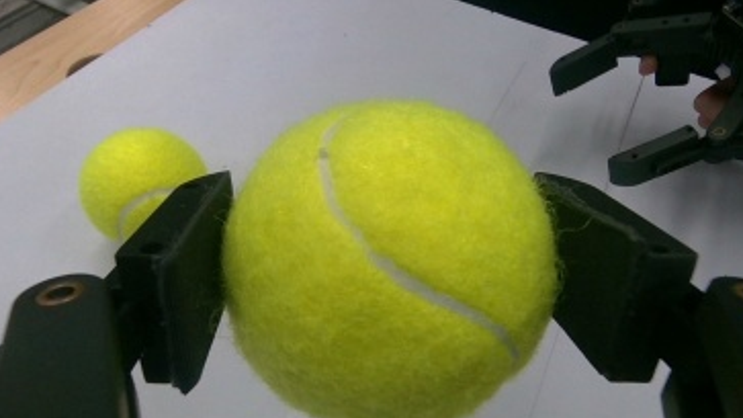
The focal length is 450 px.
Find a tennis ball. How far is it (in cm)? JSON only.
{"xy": [389, 257], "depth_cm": 7.4}
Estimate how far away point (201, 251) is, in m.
0.088
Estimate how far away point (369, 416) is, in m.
0.082
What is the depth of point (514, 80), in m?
0.369
